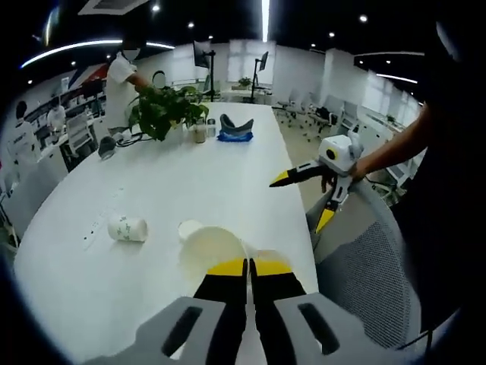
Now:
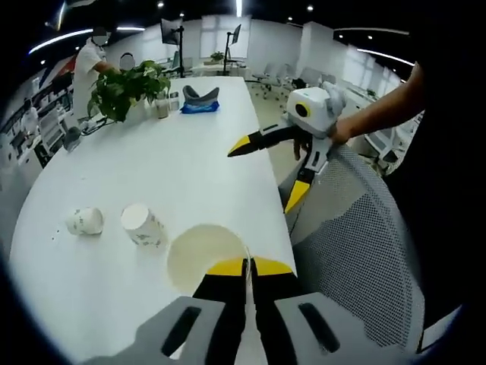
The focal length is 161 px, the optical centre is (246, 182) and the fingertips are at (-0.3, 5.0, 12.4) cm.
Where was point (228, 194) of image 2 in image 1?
[264, 217]
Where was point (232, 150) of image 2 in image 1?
[273, 182]
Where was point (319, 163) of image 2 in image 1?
[342, 195]
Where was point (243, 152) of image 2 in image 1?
[281, 184]
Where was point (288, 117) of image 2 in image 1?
[319, 159]
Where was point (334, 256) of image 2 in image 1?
[350, 272]
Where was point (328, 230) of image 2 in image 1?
[346, 250]
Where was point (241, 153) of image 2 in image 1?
[280, 184]
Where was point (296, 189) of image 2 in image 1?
[324, 216]
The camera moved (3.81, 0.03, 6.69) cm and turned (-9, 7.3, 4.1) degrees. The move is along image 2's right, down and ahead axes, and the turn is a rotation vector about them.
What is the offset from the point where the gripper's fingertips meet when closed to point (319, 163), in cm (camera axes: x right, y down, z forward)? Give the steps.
Match in image 1: (342, 195)
Lens distortion: too large to triangulate
Estimated depth ≈ 21.4 cm
Right of the camera ≈ 10.5 cm
Down from the camera ≈ -2.7 cm
From the fingertips = (right, down, depth) - fingertips = (10.5, -2.7, 21.4) - (-0.3, 5.0, 12.4) = (10.8, -7.7, 9.0) cm
Between the fingers? no
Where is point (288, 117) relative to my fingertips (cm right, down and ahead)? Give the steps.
Match in image 1: (319, 159)
Lens distortion: too large to triangulate
Estimated depth ≈ 25.6 cm
Right of the camera ≈ 7.2 cm
Down from the camera ≈ -11.2 cm
From the fingertips = (right, down, depth) - fingertips = (7.2, -11.2, 25.6) - (-0.3, 5.0, 12.4) = (7.5, -16.2, 13.2) cm
Between the fingers? no
